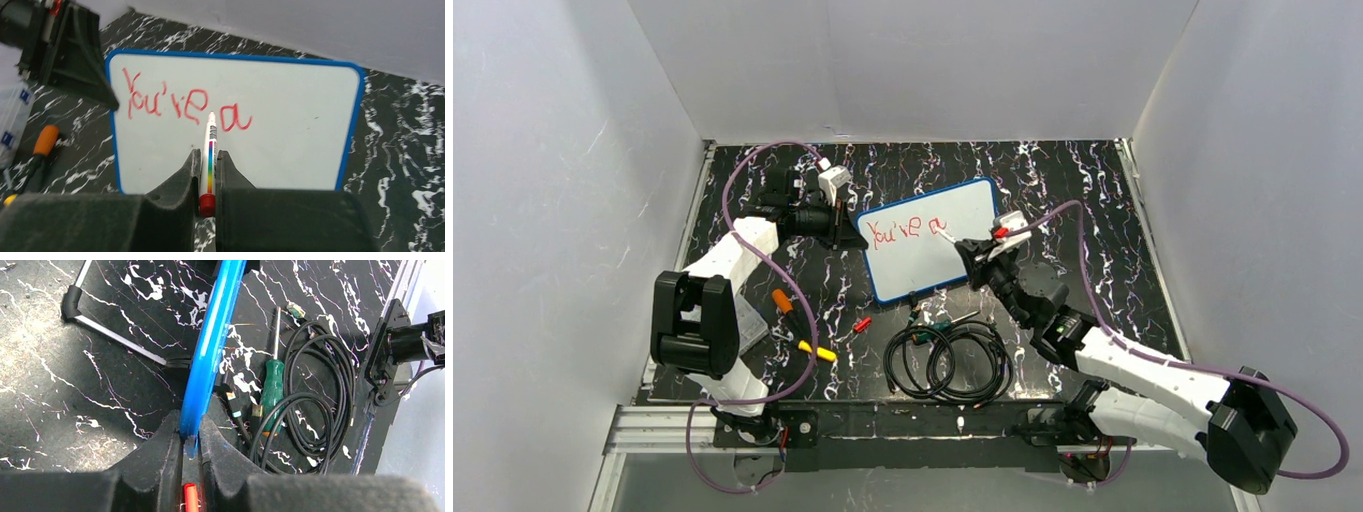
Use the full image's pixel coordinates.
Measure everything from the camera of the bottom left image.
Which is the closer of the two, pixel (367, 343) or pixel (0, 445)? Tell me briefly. pixel (0, 445)
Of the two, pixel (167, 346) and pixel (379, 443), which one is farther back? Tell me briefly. Probably pixel (379, 443).
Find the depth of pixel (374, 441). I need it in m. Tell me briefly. Around 0.525 m.
